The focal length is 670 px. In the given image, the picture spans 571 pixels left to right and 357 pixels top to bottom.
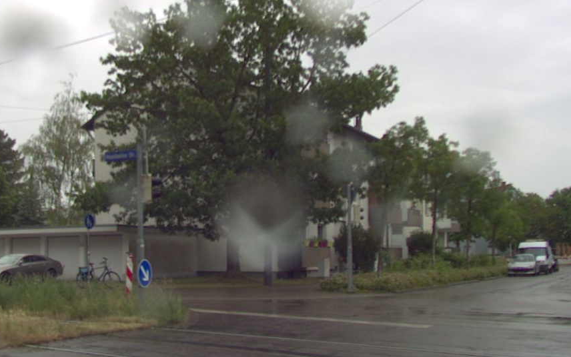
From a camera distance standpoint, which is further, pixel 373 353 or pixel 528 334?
pixel 528 334

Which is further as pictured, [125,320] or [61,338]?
[125,320]

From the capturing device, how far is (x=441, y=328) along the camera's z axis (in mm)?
12356

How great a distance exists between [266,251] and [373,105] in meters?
10.7

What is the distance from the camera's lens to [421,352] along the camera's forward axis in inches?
395

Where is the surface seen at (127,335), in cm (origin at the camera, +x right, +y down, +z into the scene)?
(-277, 269, 1139)

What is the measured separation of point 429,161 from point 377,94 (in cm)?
1247

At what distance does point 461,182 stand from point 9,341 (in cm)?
2848

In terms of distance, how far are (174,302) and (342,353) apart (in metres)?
4.56

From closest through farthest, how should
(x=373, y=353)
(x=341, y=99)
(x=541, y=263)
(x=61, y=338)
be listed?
1. (x=373, y=353)
2. (x=61, y=338)
3. (x=341, y=99)
4. (x=541, y=263)

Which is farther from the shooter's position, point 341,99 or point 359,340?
point 341,99

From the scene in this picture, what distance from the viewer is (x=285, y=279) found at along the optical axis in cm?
3538

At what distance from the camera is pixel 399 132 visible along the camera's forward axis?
27.6 metres

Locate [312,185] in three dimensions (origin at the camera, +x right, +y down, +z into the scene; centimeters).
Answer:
(107, 31, 2900)

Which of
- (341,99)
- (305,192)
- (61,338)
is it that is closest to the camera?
(61,338)

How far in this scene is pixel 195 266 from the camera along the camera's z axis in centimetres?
3488

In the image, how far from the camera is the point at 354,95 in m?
25.2

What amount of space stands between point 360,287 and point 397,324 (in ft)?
39.2

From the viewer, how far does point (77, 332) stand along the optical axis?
36.5 ft

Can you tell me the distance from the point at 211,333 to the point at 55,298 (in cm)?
643

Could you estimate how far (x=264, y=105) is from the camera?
92.7ft

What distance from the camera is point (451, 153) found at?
35.3 m

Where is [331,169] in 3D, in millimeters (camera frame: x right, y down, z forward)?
(1735, -308, 27070)
